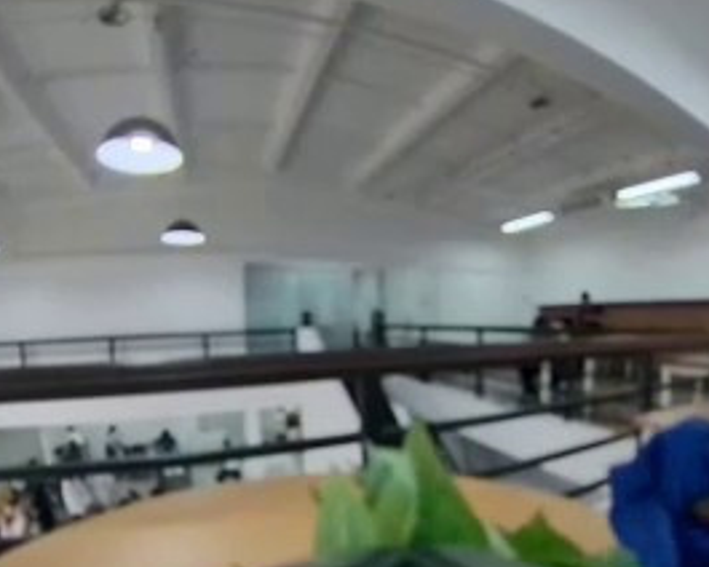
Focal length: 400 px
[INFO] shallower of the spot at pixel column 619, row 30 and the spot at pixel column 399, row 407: spot at pixel column 619, row 30
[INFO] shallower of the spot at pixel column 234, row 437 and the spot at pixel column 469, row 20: spot at pixel column 469, row 20
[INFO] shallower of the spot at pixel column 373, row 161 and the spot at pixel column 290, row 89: spot at pixel column 290, row 89
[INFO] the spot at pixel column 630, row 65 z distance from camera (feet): 4.8
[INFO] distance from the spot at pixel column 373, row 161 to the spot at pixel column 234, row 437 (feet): 18.8
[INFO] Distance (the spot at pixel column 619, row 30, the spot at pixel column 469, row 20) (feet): 2.7
